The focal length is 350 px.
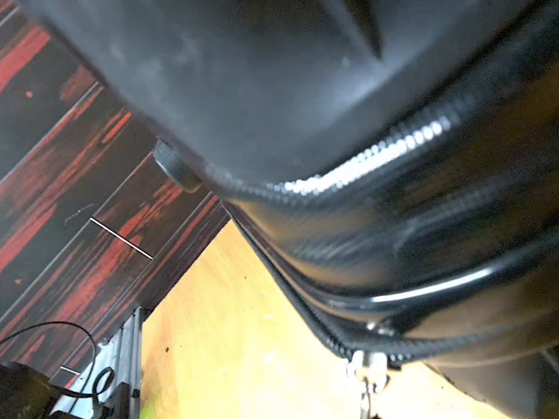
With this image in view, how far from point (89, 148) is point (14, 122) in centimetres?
9.1

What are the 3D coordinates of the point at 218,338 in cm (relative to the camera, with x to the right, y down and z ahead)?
(-6.2, 13.0, 37.9)

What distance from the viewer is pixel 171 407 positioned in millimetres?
364

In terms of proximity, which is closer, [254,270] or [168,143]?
[168,143]

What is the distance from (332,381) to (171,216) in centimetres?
52.7

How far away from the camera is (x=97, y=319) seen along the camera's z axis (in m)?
0.697

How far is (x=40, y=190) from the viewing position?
2.078ft

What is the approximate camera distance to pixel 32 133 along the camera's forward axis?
0.616m

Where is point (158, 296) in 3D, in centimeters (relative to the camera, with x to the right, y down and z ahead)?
(-22.4, 16.1, 71.5)

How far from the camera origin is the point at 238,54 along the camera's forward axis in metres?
0.052

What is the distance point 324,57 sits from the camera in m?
0.049

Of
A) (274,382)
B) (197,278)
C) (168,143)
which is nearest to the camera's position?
(168,143)

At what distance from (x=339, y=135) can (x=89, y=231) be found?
2.269ft

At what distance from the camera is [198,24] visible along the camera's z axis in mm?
52

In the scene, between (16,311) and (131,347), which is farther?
(16,311)

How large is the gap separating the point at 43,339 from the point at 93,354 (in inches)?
3.13

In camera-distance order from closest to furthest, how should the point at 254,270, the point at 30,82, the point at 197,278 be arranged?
the point at 254,270
the point at 197,278
the point at 30,82

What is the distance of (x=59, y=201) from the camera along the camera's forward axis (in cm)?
64.2

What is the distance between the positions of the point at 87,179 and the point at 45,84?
0.444 ft

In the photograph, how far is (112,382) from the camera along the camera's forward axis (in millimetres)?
541

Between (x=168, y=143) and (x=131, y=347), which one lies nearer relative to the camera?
(x=168, y=143)

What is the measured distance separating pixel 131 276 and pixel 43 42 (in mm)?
358

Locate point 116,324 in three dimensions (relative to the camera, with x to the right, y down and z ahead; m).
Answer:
(-0.296, 0.206, 0.707)
